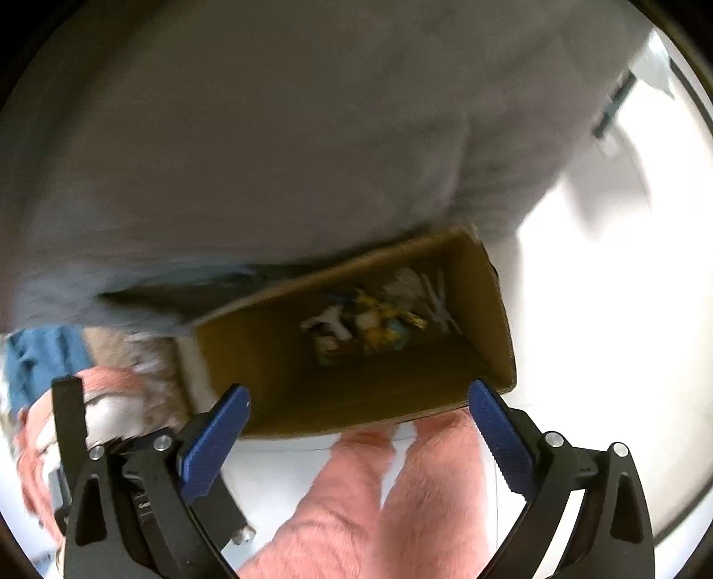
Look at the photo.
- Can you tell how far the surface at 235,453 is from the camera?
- 74.3 cm
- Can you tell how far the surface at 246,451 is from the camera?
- 73.2 cm
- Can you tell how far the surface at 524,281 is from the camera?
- 51.6 cm
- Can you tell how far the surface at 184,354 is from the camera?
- 72.9 cm
